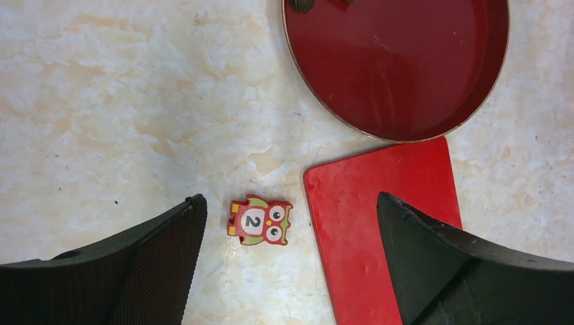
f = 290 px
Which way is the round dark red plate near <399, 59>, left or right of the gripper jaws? Right, I think.
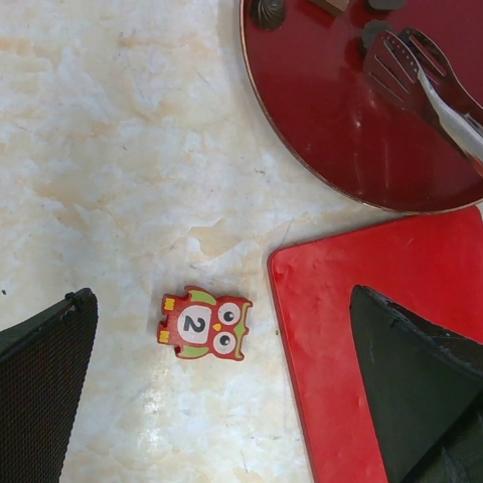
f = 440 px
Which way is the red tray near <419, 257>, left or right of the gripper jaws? Right, I think.
